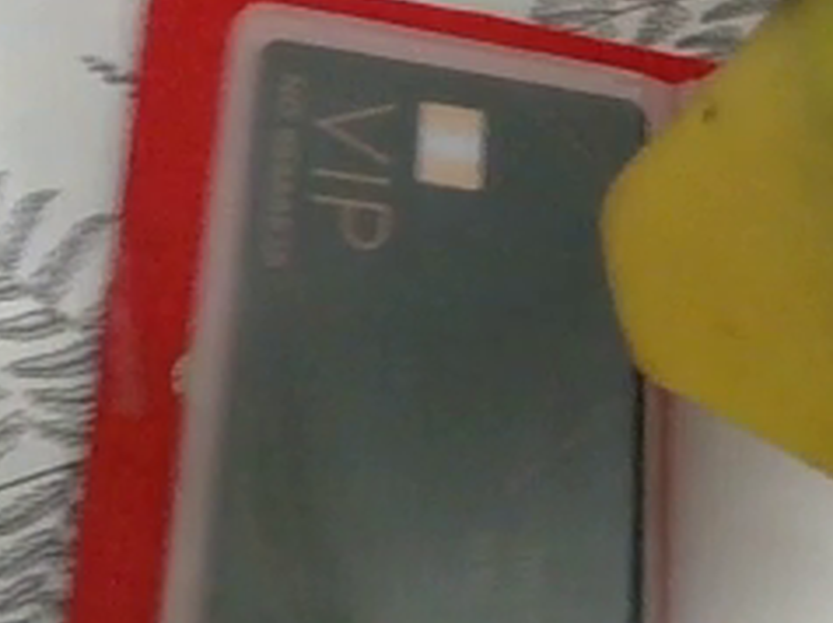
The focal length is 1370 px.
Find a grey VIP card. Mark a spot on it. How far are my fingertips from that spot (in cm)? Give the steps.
Where the fingertips would meet: pixel (290, 609), depth ≈ 9.4 cm
Grey VIP card: pixel (418, 582), depth ≈ 15.9 cm
Ahead = object depth - fingertip depth = 15.9 - 9.4 = 6.5 cm
Right of the fingertips ≈ 1.6 cm
Down from the fingertips ≈ 2.1 cm
Total distance = √(ahead² + right² + down²) = √(6.5² + 1.6² + 2.1²) = 7.0 cm
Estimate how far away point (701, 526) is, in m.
0.170
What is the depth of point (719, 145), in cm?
9.3
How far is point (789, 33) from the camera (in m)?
0.084
